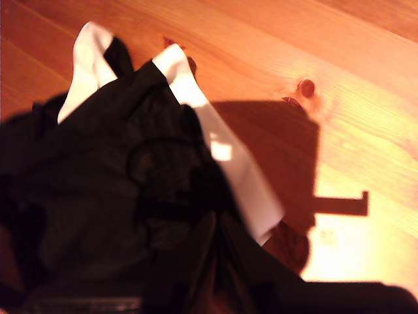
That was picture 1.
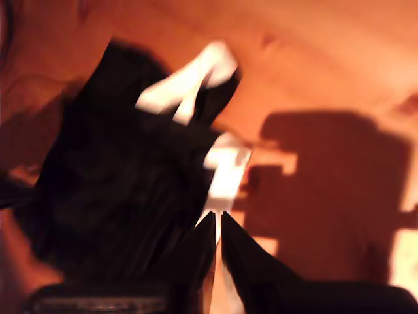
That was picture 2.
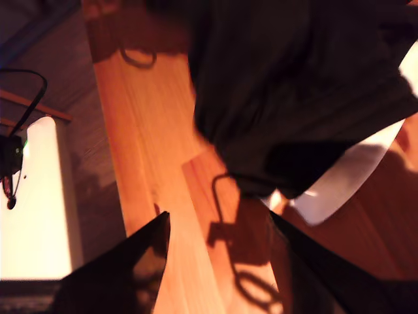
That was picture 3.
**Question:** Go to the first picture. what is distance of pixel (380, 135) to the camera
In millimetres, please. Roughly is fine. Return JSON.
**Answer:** {"result_mm": 253}

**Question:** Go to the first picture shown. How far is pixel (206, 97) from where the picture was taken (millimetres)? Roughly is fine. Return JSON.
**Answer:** {"result_mm": 296}

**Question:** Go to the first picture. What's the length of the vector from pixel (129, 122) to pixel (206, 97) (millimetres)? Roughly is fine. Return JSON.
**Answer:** {"result_mm": 82}

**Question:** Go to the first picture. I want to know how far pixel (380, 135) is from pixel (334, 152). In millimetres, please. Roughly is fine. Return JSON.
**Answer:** {"result_mm": 39}

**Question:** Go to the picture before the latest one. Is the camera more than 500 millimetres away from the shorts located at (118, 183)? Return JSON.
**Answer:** {"result": false}

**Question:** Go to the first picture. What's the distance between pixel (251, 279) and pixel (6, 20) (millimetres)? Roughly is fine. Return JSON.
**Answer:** {"result_mm": 452}

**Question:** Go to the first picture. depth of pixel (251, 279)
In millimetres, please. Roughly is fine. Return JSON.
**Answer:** {"result_mm": 78}

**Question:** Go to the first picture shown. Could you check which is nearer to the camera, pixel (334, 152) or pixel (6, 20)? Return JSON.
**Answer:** {"result": "pixel (334, 152)"}

